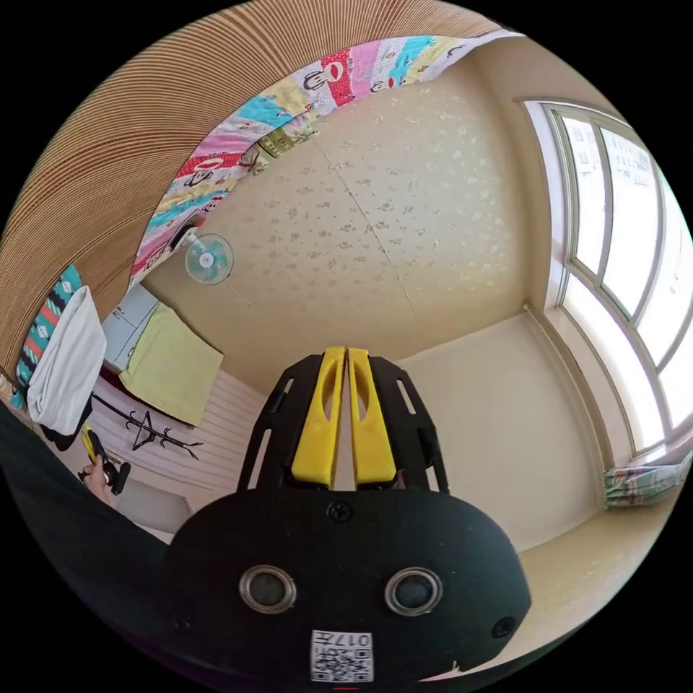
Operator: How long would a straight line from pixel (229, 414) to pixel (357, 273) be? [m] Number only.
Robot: 2.15
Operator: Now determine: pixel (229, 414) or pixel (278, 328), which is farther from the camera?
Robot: pixel (229, 414)
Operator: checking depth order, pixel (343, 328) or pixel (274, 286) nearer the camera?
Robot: pixel (274, 286)
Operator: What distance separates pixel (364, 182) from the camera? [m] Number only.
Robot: 0.93
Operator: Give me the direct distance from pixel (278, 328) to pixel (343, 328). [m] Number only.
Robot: 0.61
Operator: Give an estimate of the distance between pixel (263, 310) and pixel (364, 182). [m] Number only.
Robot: 1.25
